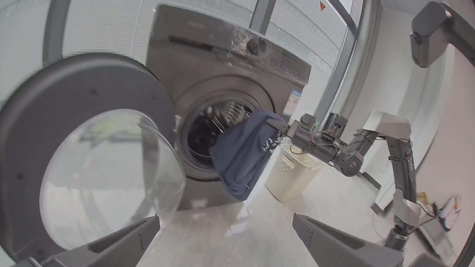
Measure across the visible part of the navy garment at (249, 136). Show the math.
Actual size ≈ 26.4 cm
Edges: (222, 182), (265, 110)
Apparent size = √((265 - 222)² + (182 - 110)²) = 84 px
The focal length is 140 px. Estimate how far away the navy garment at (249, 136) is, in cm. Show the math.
Distance from the camera = focal length · actual size / apparent size = 140 · 26.4 / 84 = 44.0 cm
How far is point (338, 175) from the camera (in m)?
1.61
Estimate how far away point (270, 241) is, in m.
0.68
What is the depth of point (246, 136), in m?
0.42
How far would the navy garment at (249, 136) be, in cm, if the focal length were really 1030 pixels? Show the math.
Distance from the camera = focal length · actual size / apparent size = 1030 · 26.4 / 84 = 323.7 cm
